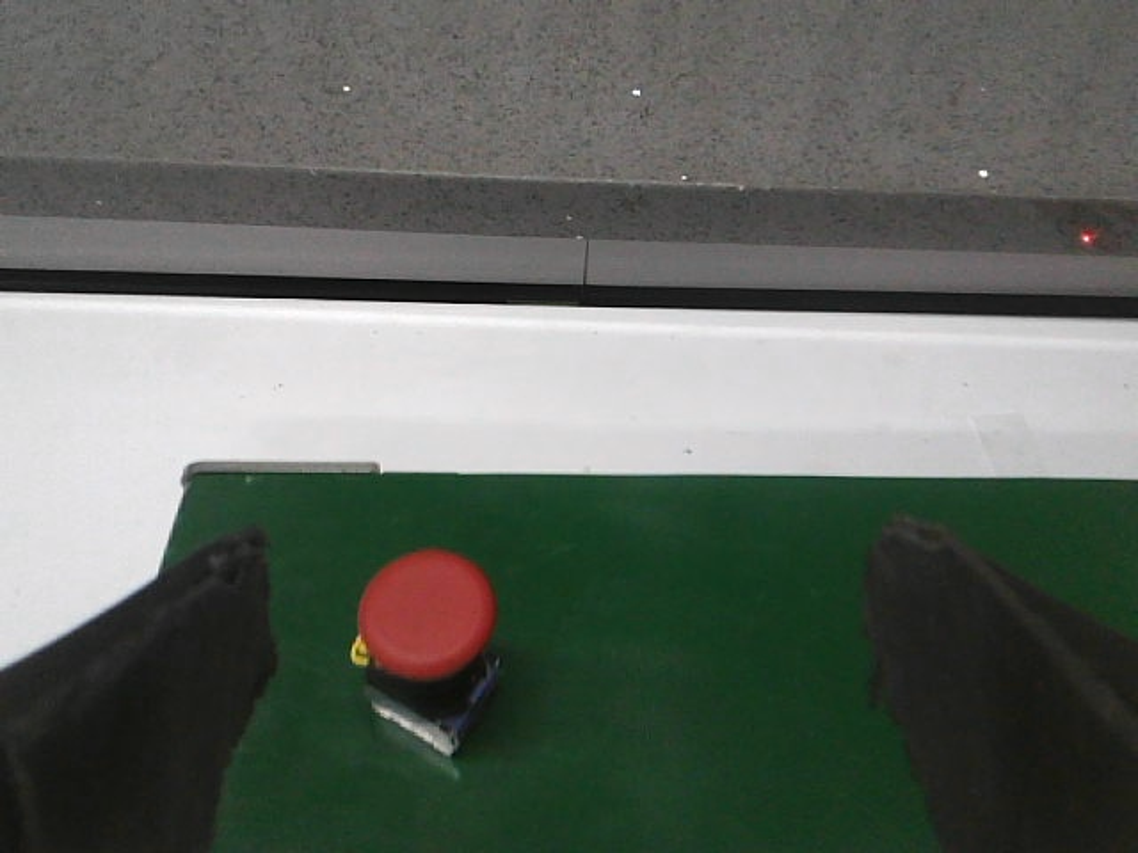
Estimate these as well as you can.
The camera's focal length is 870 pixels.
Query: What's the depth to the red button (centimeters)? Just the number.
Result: 26.1
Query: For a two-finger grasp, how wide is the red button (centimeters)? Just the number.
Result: 4.0
